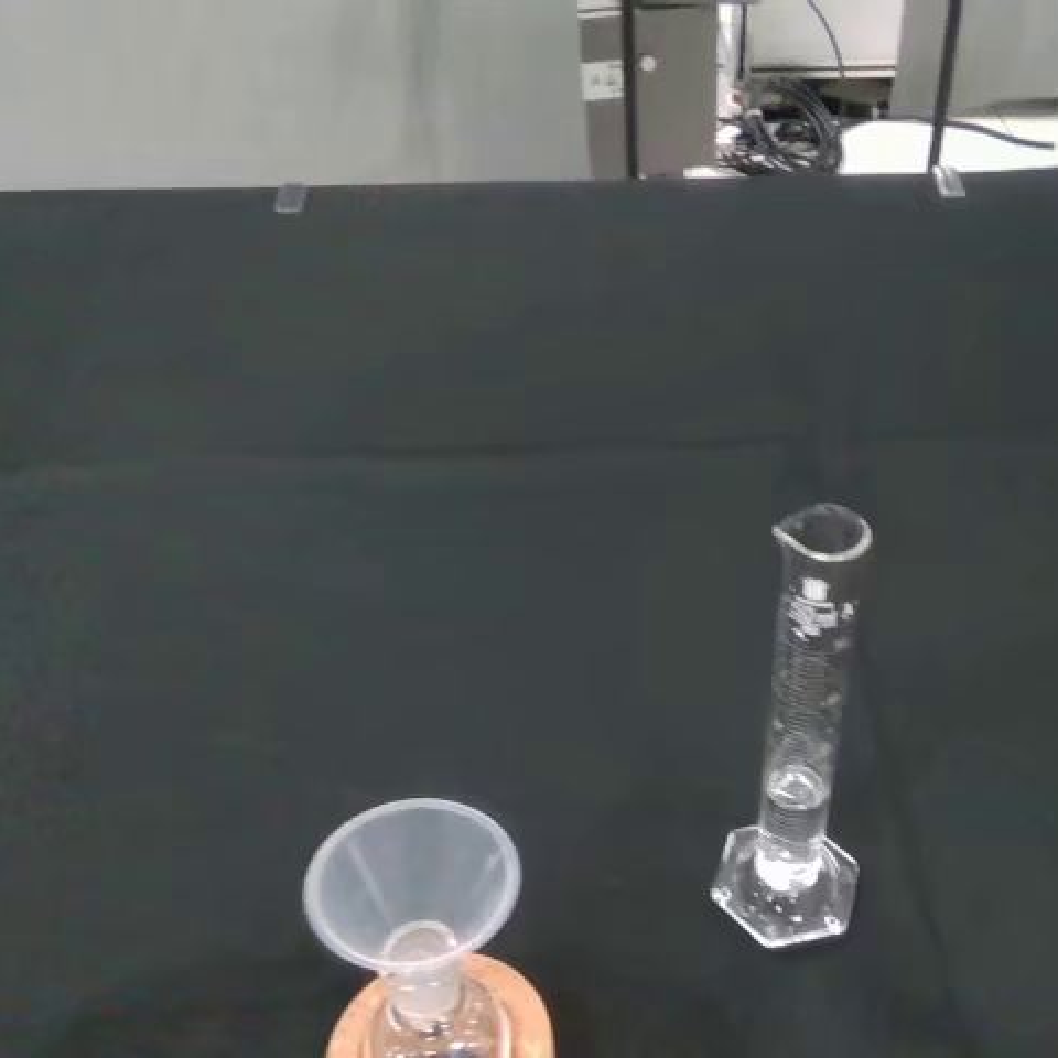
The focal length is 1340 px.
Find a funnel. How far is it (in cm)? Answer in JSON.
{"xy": [413, 882], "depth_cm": 43.4}
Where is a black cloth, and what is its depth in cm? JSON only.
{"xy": [373, 497], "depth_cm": 74.5}
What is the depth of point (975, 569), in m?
0.707
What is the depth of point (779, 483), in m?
0.758
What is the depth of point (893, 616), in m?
0.681
